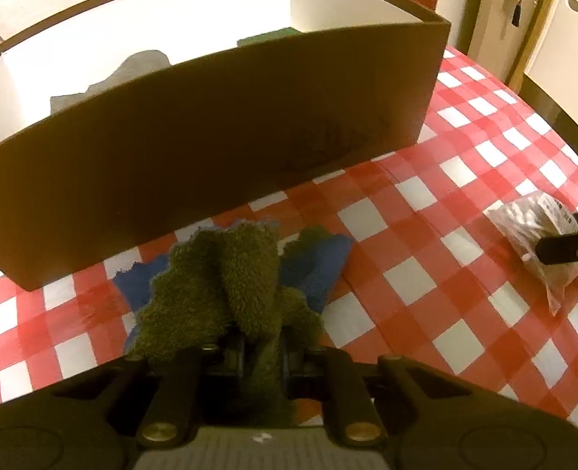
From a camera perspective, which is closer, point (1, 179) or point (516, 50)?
point (1, 179)

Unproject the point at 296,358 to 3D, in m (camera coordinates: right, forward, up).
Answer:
(0.003, 0.100, -0.037)

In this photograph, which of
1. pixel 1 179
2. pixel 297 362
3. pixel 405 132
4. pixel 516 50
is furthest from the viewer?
pixel 516 50

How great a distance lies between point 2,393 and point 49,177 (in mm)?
158

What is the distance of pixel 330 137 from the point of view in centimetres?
22.8

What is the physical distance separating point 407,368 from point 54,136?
0.172 m

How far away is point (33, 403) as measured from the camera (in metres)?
0.054

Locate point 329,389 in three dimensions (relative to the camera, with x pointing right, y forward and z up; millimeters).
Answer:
(10, 76, -36)

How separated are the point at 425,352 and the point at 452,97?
28.0 centimetres

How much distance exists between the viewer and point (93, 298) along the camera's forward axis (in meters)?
0.203

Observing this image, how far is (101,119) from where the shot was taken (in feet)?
0.459

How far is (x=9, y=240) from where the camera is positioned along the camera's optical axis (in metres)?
0.159

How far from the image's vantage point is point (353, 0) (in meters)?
0.260

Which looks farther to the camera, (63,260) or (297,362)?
(63,260)

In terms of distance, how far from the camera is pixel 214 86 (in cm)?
15.8

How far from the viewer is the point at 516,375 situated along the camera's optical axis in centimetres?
17.3

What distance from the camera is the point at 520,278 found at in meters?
0.212

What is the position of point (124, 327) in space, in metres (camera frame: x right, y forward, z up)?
(-0.103, 0.195, -0.058)

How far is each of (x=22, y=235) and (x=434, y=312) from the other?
260 millimetres

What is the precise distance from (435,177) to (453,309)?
0.375 feet

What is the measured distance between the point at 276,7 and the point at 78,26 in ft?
0.757

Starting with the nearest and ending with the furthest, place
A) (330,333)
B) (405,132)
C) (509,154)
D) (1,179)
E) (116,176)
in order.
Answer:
(1,179), (116,176), (330,333), (405,132), (509,154)
